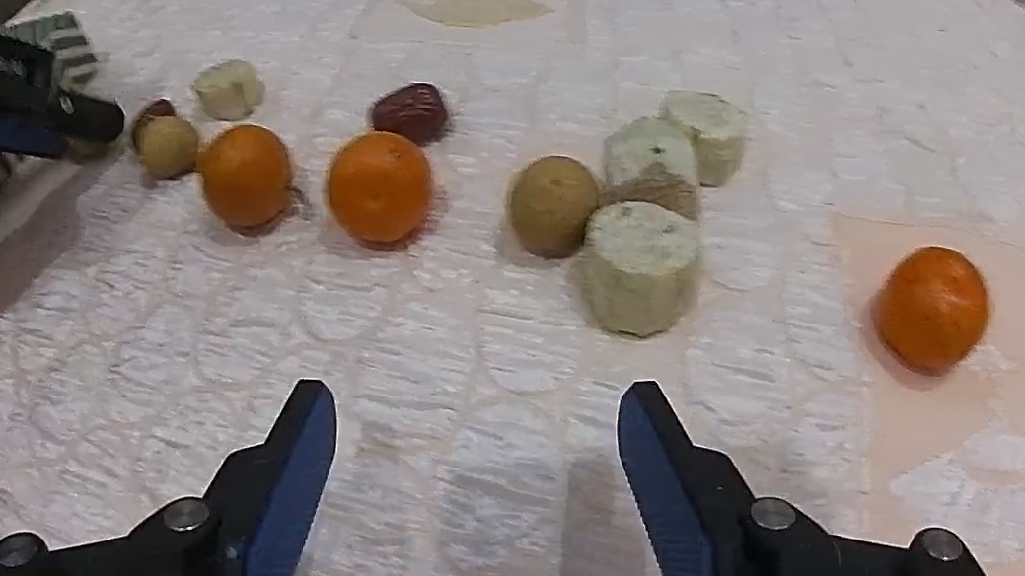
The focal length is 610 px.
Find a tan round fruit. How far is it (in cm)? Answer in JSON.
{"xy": [551, 201], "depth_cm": 16.5}
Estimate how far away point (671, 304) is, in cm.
15.1
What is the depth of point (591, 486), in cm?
13.3
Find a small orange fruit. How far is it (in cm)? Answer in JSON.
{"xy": [930, 313], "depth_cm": 12.4}
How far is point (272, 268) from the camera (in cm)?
18.6
